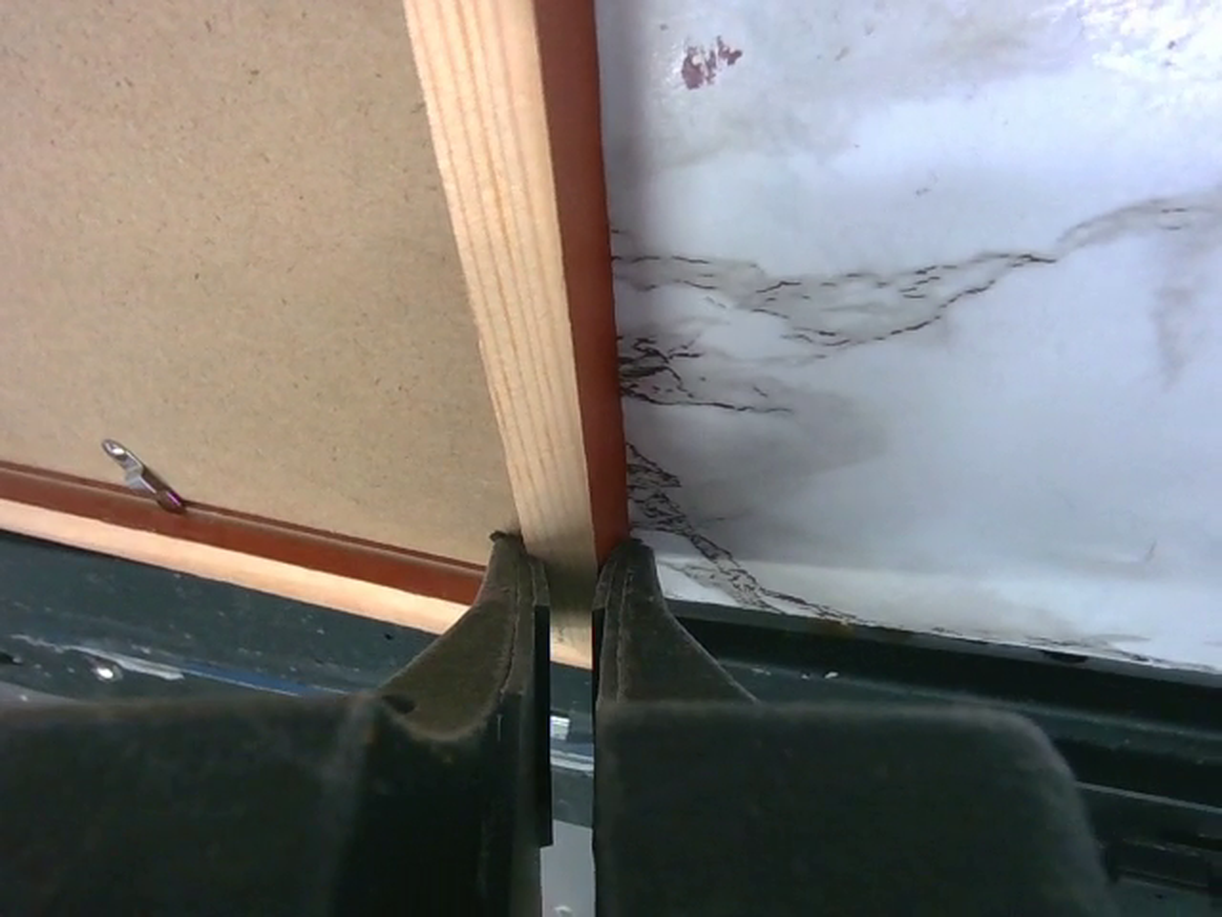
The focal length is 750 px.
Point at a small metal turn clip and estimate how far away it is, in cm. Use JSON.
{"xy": [138, 476], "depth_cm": 18.2}
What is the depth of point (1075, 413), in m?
0.10
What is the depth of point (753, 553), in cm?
14.5
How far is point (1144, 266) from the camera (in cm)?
8.8
